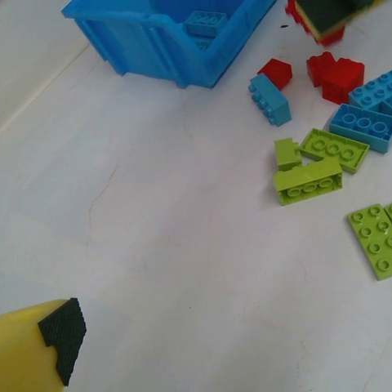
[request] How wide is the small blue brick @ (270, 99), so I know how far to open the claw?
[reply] 30 mm or so.
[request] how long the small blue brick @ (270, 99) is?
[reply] Around 69 mm, longest side.
